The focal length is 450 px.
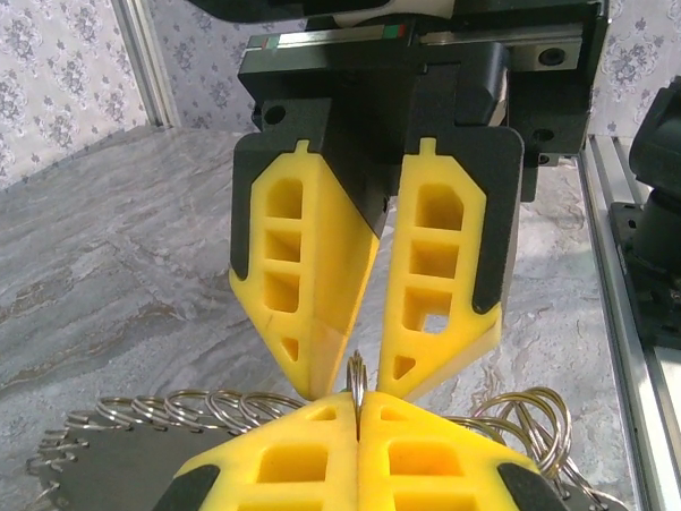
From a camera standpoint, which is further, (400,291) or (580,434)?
(580,434)

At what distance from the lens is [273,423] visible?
77 mm

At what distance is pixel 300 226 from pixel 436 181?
0.035 m

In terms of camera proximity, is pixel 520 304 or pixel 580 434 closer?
pixel 580 434

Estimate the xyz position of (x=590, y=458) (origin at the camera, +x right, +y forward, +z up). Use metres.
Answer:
(0.145, 0.252, -0.117)

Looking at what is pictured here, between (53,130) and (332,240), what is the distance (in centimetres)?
71.9

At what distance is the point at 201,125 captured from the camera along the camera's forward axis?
85.0 centimetres

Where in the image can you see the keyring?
(357, 375)

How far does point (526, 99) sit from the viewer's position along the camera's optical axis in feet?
0.389

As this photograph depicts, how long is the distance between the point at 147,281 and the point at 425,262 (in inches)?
14.46

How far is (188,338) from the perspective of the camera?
1.157ft

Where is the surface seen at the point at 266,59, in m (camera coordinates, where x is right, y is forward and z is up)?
(-0.020, 0.119, 0.053)

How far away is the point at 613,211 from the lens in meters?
0.448

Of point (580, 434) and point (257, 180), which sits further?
point (580, 434)

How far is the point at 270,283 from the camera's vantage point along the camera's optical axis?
0.116 metres

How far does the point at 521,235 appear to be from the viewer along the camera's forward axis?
43.6 cm

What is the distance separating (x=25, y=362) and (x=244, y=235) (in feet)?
1.065

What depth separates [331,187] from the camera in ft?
0.384
